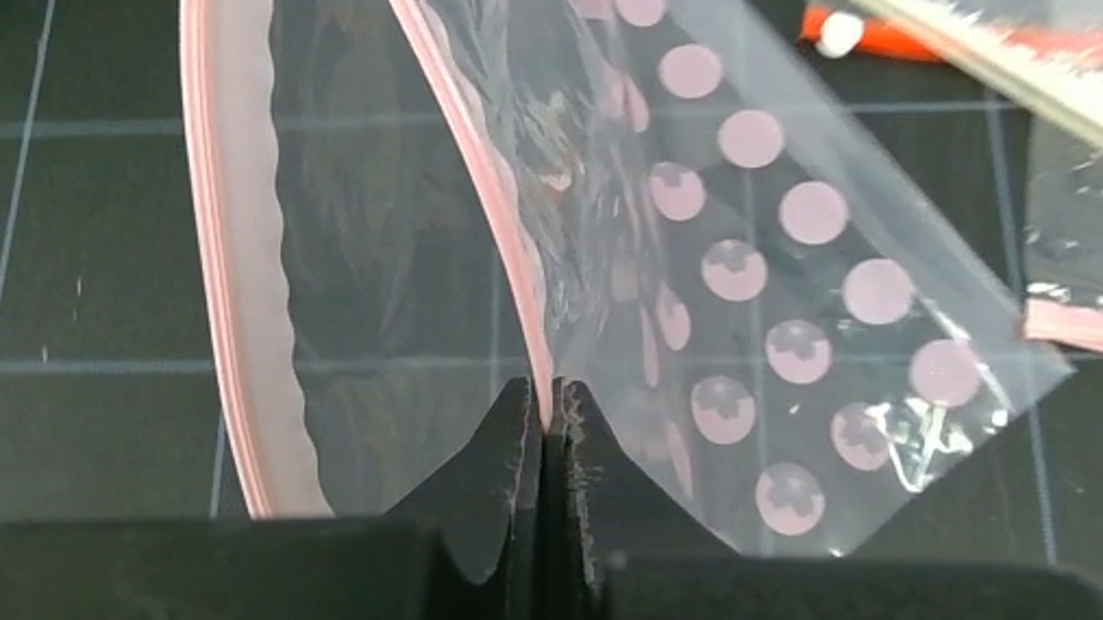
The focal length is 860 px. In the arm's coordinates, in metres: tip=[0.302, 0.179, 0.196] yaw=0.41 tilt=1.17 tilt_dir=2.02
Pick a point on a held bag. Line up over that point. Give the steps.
Held bag: at (751, 218)
Spot straight below the gripper: (594, 490)
Error right in the picture ≈ 0.065 m
Error up in the picture ≈ 0.108 m
Picture right, in the arm's axes = (cos(yaw), sin(yaw)) = (cos(0.41), sin(0.41)) = (0.917, 0.399)
Picture up, in the arm's axes = (-sin(yaw), cos(yaw)) = (-0.399, 0.917)
Move = error right × picture right + error up × picture up = 0.065 × (0.917, 0.399) + 0.108 × (-0.399, 0.917) = (0.017, 0.125) m
Goal = tip + move = (0.302, 0.179) + (0.017, 0.125) = (0.319, 0.304) m
Length of the move = √(0.017² + 0.125²) = 0.126 m
Lined up before the move (within 0.02 m)? 0.126 ≥ 0.02, so no
